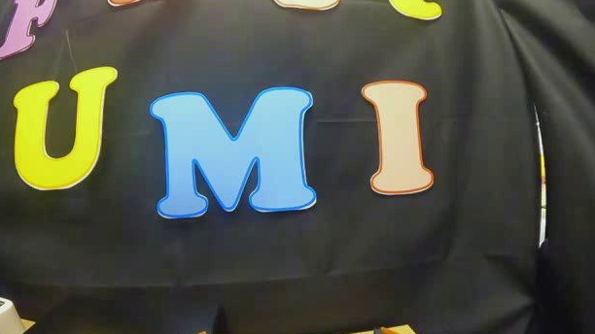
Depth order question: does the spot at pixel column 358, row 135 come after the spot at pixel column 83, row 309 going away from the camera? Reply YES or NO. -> YES
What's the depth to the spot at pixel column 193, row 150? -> Approximately 612mm
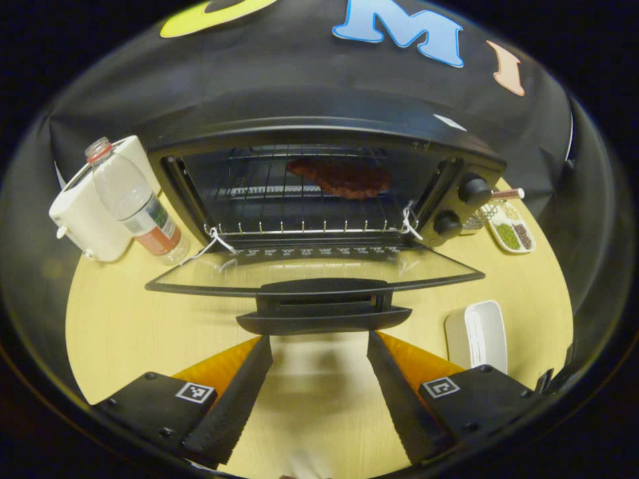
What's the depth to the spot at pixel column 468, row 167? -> Approximately 140mm
